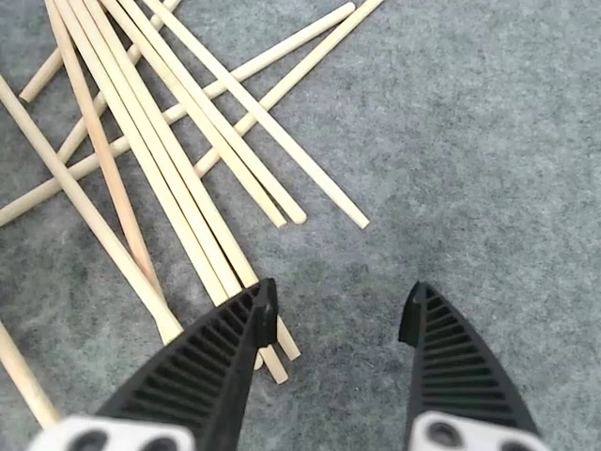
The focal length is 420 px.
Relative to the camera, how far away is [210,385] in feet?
0.300

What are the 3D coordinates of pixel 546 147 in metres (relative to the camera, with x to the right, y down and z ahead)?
(0.106, -0.036, 0.190)

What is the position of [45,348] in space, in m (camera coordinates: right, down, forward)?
(-0.093, 0.042, 0.150)

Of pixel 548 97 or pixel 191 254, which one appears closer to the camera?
pixel 191 254

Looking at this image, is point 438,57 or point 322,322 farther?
point 438,57

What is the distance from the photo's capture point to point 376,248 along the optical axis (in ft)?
0.557

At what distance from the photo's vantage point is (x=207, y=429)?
0.078 meters

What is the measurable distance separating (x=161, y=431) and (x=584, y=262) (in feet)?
0.565

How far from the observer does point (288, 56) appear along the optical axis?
19.6cm

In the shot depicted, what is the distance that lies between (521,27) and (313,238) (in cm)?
15.2

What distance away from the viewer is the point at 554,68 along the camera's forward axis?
20.4cm

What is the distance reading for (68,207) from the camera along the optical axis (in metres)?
0.166

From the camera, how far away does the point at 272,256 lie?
0.166 meters

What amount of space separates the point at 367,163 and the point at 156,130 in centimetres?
8.9

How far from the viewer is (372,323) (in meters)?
0.160

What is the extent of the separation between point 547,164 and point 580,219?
0.089 feet

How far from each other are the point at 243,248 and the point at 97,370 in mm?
66

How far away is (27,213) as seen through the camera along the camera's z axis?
165 millimetres

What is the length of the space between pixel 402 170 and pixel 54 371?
0.501 ft

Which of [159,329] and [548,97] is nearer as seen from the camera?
[159,329]

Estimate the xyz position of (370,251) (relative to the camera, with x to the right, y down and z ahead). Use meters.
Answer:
(0.025, 0.009, 0.169)
